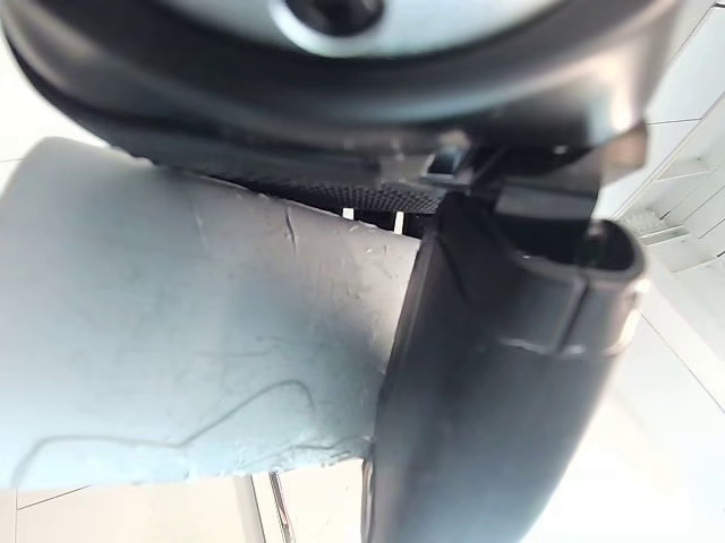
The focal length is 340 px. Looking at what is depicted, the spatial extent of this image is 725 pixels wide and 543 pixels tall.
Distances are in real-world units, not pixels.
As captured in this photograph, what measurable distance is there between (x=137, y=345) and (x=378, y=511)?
0.197 ft

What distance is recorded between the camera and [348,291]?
0.084m

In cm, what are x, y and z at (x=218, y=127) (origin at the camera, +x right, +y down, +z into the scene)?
(-2.3, -2.3, 5.0)

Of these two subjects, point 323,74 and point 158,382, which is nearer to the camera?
point 323,74

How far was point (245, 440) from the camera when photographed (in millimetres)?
71

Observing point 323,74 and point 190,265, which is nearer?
point 323,74

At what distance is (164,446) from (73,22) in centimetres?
6.9

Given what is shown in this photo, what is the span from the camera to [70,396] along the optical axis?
0.062 m

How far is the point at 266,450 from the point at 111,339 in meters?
0.038

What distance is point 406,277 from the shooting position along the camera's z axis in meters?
0.088

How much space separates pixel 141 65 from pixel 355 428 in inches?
2.95

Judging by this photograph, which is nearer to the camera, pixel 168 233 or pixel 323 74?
pixel 323 74

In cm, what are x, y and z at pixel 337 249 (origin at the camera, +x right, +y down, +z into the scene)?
(-1.0, -0.9, 8.4)

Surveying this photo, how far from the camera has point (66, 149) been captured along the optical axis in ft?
0.222

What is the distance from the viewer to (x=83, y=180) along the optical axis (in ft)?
0.220

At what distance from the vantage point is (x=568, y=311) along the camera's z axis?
1.84 inches

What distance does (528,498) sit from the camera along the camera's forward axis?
62 millimetres

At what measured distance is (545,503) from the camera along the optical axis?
0.064 metres

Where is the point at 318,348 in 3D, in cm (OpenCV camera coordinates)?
(-1.4, 1.5, 7.9)

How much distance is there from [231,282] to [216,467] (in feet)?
0.125

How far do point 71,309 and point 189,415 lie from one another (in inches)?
1.16
